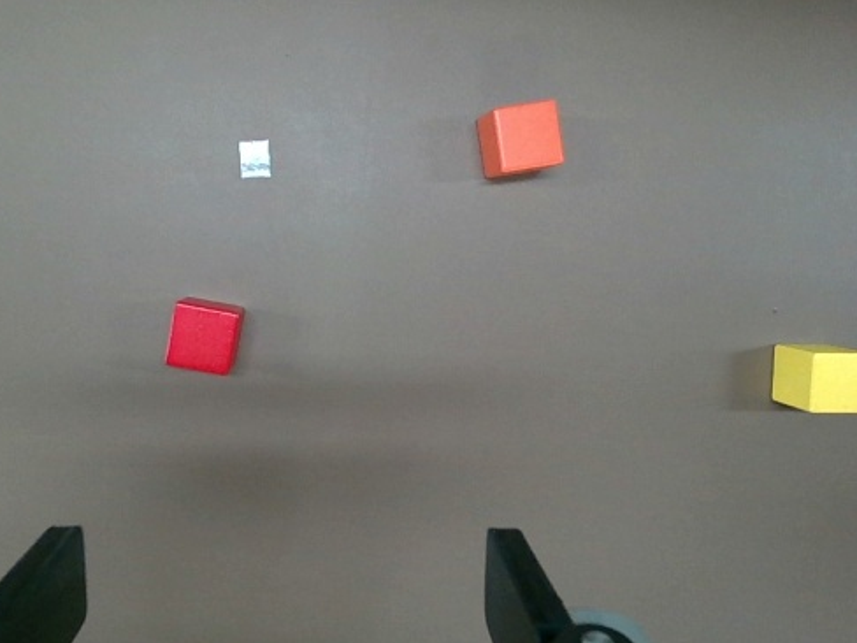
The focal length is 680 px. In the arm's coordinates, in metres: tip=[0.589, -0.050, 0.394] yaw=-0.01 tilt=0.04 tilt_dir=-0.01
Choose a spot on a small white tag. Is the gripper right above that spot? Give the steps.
Small white tag: at (255, 160)
Going straight down, the gripper lands at: (297, 320)
Gap right in the picture: about -0.030 m
Gap up in the picture: about 0.132 m
Picture right, in the arm's axes = (cos(yaw), sin(yaw)) = (cos(-0.01), sin(-0.01)) = (1.000, -0.010)
Picture up, in the arm's axes = (-sin(yaw), cos(yaw)) = (0.010, 1.000)
Move = gap right * picture right + gap up * picture up = -0.030 * (1.000, -0.010) + 0.132 * (0.010, 1.000) = (-0.029, 0.132) m
Target = tip + move = (0.589, -0.050) + (-0.029, 0.132) = (0.560, 0.082) m
Length of the move = sqrt((-0.029)^2 + 0.132^2) = 0.135 m
Lined up (within 0.02 m)? 0.135 >= 0.02, so no
